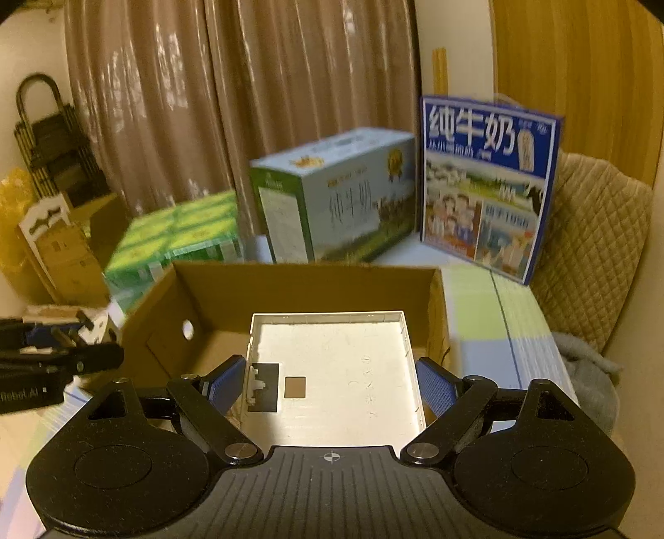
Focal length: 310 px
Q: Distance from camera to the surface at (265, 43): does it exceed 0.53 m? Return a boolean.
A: true
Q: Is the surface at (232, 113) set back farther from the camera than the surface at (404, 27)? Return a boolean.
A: true
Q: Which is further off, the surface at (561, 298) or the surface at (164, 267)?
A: surface at (561, 298)
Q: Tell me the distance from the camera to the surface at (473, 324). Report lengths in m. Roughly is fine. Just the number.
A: 0.41
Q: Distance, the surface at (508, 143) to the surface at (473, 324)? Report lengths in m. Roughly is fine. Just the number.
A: 0.27
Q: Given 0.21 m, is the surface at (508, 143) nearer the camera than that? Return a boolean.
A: false
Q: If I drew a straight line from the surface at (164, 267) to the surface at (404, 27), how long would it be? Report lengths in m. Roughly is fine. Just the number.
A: 1.23
